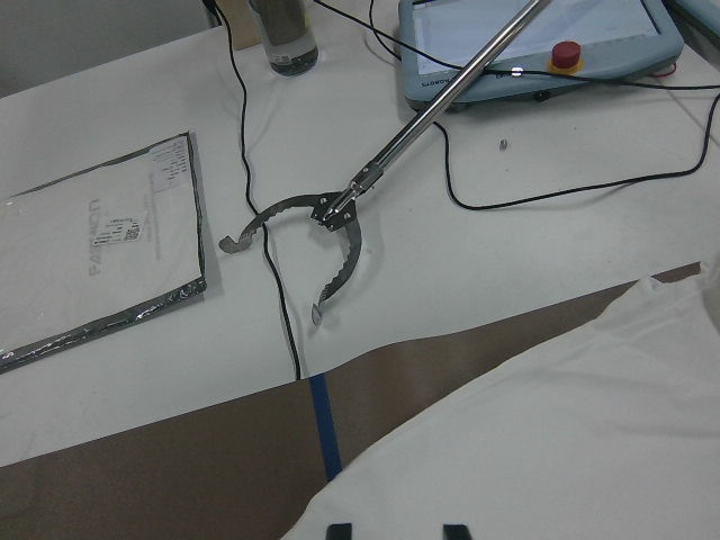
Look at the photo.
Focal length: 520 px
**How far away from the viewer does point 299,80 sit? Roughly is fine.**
70 centimetres.

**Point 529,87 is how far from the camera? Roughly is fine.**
57 centimetres.

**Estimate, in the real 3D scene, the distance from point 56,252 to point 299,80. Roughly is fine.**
37 centimetres.

